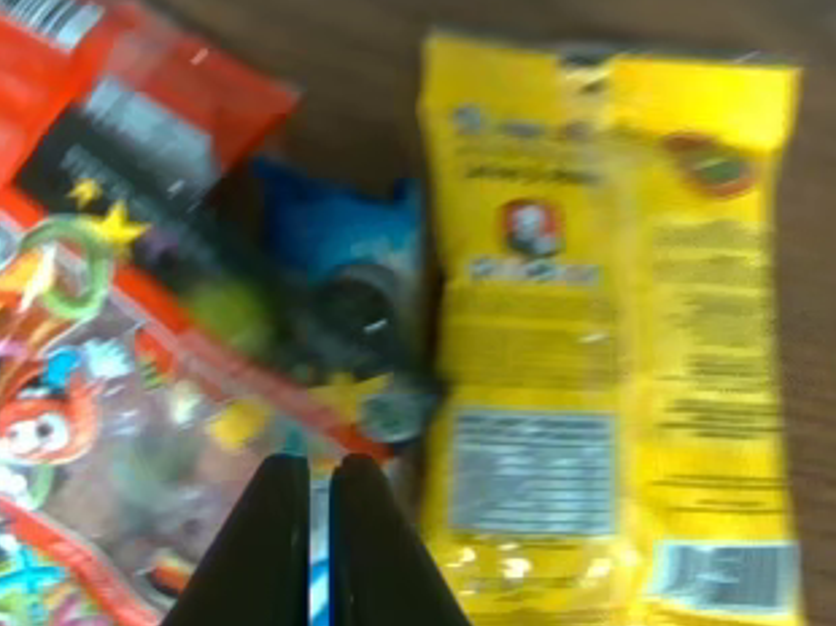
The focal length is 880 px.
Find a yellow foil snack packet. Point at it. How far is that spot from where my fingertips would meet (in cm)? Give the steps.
Where the fingertips would meet: at (304, 499), depth ≈ 9.5 cm
Yellow foil snack packet: at (605, 503), depth ≈ 23.0 cm
Forward = object depth - fingertip depth = 23.0 - 9.5 = 13.5 cm
Right of the fingertips ≈ 7.8 cm
Down from the fingertips ≈ 4.9 cm
Total distance = sqrt(forward^2 + right^2 + down^2) = sqrt(13.5^2 + 7.8^2 + 4.9^2) = 16.3 cm
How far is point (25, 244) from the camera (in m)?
0.211
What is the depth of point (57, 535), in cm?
20.0
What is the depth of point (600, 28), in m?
0.293
